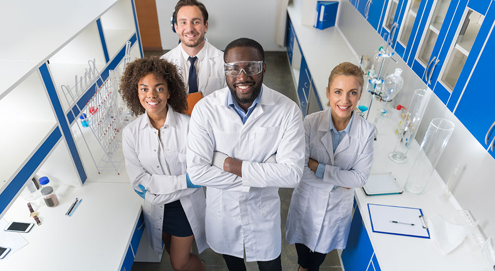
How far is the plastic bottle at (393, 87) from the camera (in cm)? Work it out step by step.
Edge pixels: (402, 70), (381, 95)
Real size ≈ 26.4 cm
Size in the image = √((402 − 381)² + (95 − 70)²) = 33 px
Focal length ≈ 330 px
Distance from the camera = focal length × real size ÷ size in the image = 330 × 26.4 ÷ 33 = 264.0 cm
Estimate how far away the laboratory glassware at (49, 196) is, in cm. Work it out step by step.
Edge pixels: (44, 186), (53, 207)
Real size ≈ 13.7 cm
Size in the image = √((53 − 44)² + (207 − 186)²) = 23 px
Distance from the camera = focal length × real size ÷ size in the image = 330 × 13.7 ÷ 23 = 196.6 cm
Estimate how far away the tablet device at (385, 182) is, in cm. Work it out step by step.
Edge pixels: (363, 190), (401, 187)
Real size ≈ 24.6 cm
Size in the image = √((401 − 363)² + (190 − 187)²) = 38 px
Distance from the camera = focal length × real size ÷ size in the image = 330 × 24.6 ÷ 38 = 213.6 cm
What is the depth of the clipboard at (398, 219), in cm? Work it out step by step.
Edge pixels: (369, 217), (426, 223)
Real size ≈ 33.0 cm
Size in the image = √((426 − 369)² + (223 − 217)²) = 57 px
Distance from the camera = focal length × real size ÷ size in the image = 330 × 33.0 ÷ 57 = 191.1 cm
